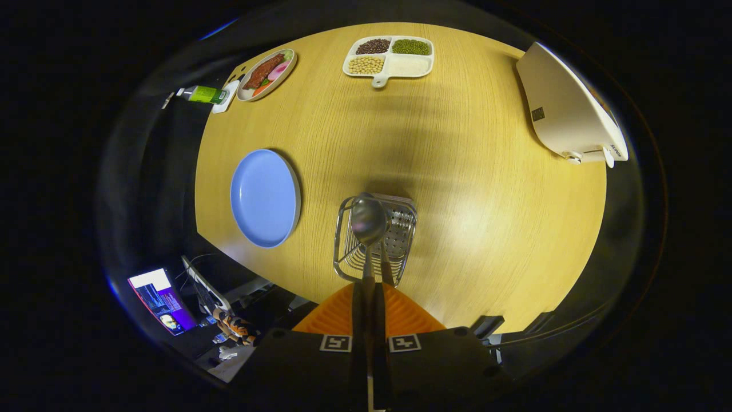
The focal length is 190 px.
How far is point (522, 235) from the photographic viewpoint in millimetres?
217

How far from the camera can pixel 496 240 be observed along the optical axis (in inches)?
9.14

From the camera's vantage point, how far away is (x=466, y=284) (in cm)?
25.1

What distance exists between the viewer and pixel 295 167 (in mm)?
312

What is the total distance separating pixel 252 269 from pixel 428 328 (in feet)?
1.575

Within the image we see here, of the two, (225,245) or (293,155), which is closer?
(293,155)

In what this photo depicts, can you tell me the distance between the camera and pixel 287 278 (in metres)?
0.358

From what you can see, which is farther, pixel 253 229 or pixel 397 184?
pixel 253 229

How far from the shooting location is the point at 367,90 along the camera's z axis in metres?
0.252

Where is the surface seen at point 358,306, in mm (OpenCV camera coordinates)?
(-7, 64, 100)

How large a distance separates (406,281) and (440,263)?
6.5 centimetres

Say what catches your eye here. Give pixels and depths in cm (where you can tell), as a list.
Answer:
- lit screen (160, 299)
- large white appliance (567, 114)
- short handle (379, 82): 23.3 cm
- pale wooden table (485, 189): 22.9 cm
- green bottle (202, 93)
- silver wire cutlery holder (400, 229)

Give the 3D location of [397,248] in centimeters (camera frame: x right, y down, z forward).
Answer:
(4.0, 5.8, 27.1)

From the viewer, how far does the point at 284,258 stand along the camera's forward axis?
351mm

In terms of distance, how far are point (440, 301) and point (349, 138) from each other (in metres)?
0.342

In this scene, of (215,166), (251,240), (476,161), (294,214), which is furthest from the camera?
(215,166)

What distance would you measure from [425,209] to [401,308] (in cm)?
18.7

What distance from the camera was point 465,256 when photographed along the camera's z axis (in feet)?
0.817
